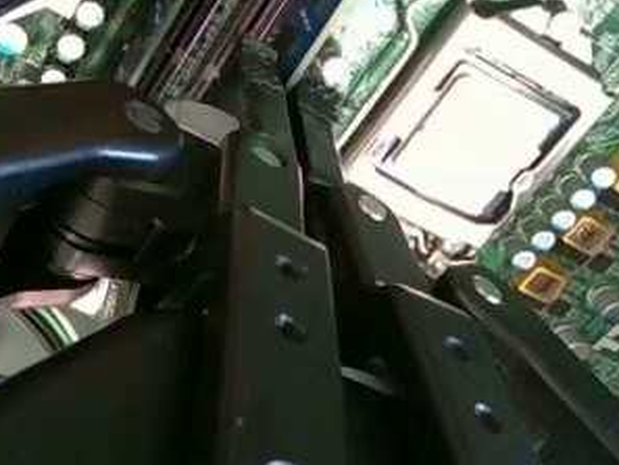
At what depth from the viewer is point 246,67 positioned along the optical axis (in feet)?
0.504

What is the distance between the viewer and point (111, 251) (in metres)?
0.111

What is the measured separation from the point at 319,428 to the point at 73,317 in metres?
0.154

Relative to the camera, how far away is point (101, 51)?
0.570 ft

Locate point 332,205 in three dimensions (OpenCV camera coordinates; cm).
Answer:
(0.3, -0.4, 12.9)

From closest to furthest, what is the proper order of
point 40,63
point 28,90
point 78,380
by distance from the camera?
point 78,380 → point 28,90 → point 40,63

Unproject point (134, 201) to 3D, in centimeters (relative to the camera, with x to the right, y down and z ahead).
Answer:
(-2.3, -0.4, 10.8)

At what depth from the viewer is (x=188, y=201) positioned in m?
0.112

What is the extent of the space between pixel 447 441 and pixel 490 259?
0.150m

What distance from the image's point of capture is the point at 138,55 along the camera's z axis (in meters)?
0.170

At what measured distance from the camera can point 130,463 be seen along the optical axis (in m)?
0.070

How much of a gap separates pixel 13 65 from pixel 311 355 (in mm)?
126

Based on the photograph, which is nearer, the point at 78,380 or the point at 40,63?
the point at 78,380

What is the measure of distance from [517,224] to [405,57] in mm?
58

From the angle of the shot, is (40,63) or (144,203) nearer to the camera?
(144,203)

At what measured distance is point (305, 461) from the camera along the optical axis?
2.81 inches

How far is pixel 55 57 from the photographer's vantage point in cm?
17.2

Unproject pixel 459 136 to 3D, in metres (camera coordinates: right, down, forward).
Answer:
(0.035, -0.023, 0.201)

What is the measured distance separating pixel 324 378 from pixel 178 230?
3.8cm

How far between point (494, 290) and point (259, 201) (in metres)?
0.039

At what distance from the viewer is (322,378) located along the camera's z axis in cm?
8.2

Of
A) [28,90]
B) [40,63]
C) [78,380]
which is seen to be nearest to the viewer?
[78,380]
